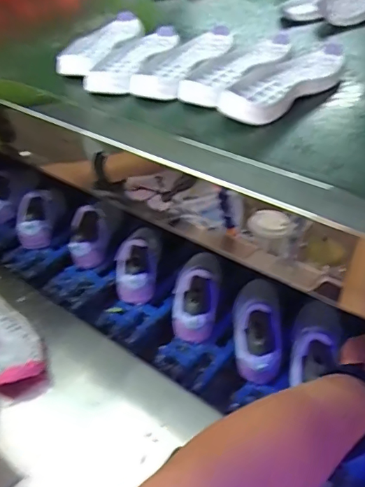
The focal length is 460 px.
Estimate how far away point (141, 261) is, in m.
0.773
